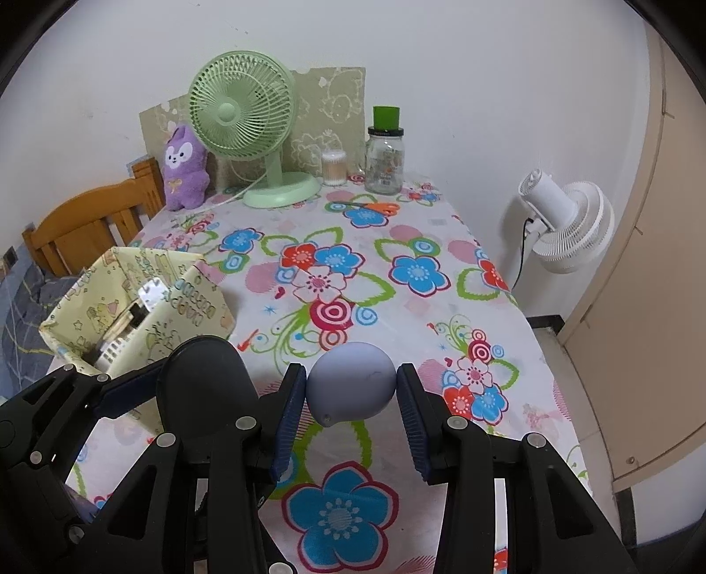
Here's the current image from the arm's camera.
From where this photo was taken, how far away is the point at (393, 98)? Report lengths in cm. Somewhere near 49.7 centimetres.
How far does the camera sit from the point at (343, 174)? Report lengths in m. Roughly 0.567 metres from the viewpoint.
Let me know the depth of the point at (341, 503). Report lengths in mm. Its depth is about 163 millimetres.
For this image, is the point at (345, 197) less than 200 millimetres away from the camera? no
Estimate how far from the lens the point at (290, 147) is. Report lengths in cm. That's 57.4 centimetres.
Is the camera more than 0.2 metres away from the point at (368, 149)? yes
